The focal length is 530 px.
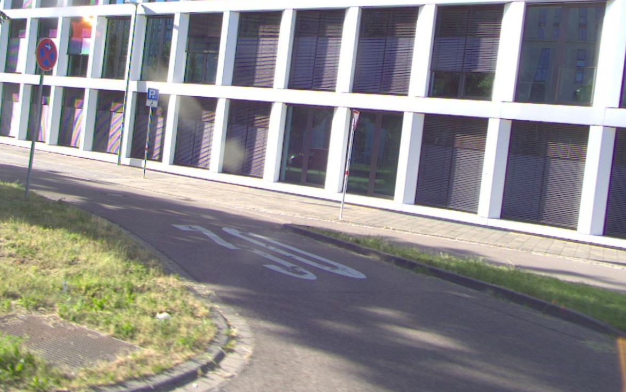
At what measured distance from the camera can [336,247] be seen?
33.1ft

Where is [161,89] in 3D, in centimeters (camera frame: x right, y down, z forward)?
(-666, -449, 2257)

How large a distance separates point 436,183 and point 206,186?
807 centimetres

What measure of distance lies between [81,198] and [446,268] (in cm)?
841

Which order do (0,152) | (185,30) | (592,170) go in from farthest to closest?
1. (0,152)
2. (185,30)
3. (592,170)

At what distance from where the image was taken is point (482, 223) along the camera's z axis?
16.3 m

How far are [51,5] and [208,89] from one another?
12247 millimetres

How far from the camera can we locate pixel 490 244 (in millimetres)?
13304

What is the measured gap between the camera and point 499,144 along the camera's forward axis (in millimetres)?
16017

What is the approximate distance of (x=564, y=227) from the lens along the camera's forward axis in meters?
15.5

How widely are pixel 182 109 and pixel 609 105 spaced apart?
15.8 metres

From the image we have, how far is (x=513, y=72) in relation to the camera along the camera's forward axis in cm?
1576

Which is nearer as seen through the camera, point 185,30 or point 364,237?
point 364,237

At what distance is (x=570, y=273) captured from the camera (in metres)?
10.8

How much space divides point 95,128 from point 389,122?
16.1 meters

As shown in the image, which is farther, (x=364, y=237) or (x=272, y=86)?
(x=272, y=86)

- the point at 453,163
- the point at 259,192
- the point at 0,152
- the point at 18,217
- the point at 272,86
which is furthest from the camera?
the point at 0,152

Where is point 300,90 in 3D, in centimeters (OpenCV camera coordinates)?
(-45, -383, 1960)

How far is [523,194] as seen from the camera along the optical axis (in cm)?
1599

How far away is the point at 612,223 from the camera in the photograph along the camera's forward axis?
49.0 ft

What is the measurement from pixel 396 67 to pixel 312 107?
3.44 m

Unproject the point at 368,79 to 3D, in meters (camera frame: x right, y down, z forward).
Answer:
(1.92, -3.91, 18.23)
